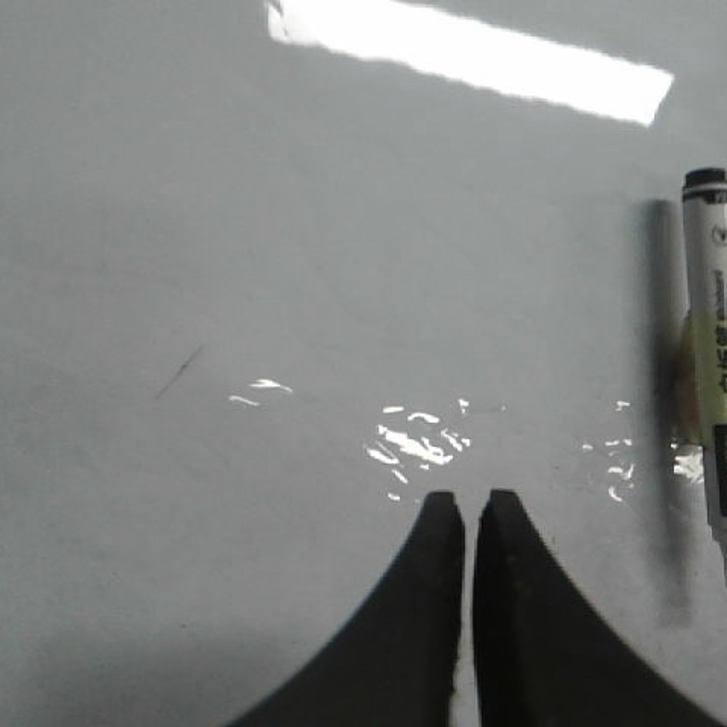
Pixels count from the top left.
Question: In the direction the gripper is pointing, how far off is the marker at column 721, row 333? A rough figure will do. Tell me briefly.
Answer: 4 inches.

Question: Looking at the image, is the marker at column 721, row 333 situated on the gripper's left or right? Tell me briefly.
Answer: The marker at column 721, row 333? right.

